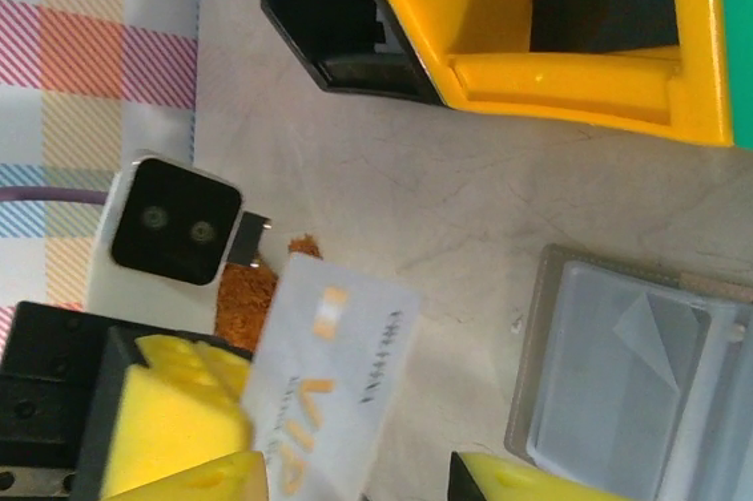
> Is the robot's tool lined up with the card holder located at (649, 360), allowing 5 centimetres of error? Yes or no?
no
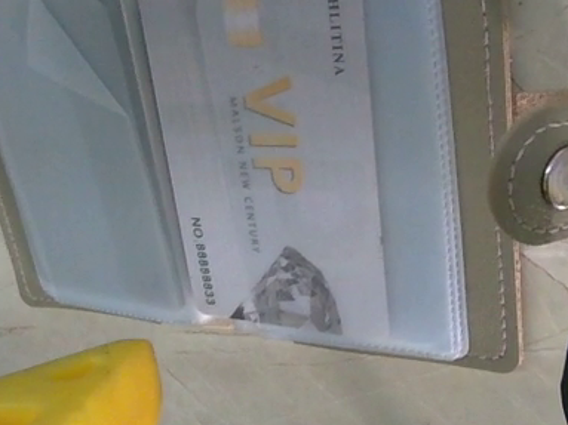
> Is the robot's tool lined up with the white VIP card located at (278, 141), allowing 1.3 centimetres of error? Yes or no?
no
